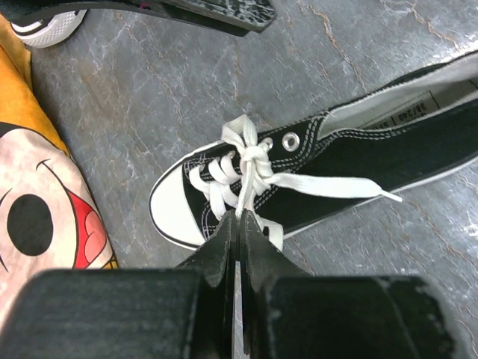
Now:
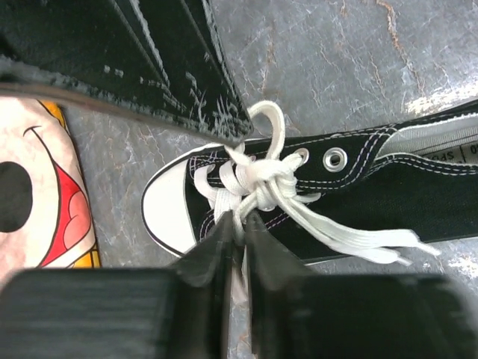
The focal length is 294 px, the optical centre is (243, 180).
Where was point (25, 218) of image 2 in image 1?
[49, 240]
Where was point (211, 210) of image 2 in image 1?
[208, 201]
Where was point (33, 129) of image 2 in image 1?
[43, 162]
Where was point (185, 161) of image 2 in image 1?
[180, 166]
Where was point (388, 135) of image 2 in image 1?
[323, 117]
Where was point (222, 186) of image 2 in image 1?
[213, 179]
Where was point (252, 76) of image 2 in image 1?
[225, 87]
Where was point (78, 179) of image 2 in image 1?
[89, 201]
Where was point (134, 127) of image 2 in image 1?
[131, 146]
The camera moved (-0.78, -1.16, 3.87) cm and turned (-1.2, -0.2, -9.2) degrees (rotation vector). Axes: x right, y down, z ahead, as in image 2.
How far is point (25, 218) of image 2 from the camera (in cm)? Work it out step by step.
Same point in image 1: (49, 240)
Lens distortion: small
Corrected for the turn = (49, 240) rotated by (1.2, 0.2, 9.2) degrees = (44, 202)
Parallax in x = 44 - 25 = 19 px
Pixels from centre = 44 - 243 = -199 px
Depth = (focal length · move right - pixels from centre · move ahead) / parallax = (294 · (-0.78) - (-199) · 3.87) / 19 = (-229.32 - (-770.13)) / 19 = 540.81 / 19 = 28.5 cm
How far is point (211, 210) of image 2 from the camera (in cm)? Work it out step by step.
Same point in image 1: (208, 201)
Lens distortion: small
Corrected for the turn = (208, 201) rotated by (1.2, 0.2, 9.2) degrees = (207, 189)
Parallax in y = 189 - 210 = -21 px
Pixels from centre = 189 - 180 = 9 px
Depth = (focal length · move down - pixels from centre · move ahead) / parallax = (294 · (-1.16) - 9 · 3.87) / (-21) = (-341.04 - 34.83) / (-21) = -375.87 / (-21) = 17.9 cm
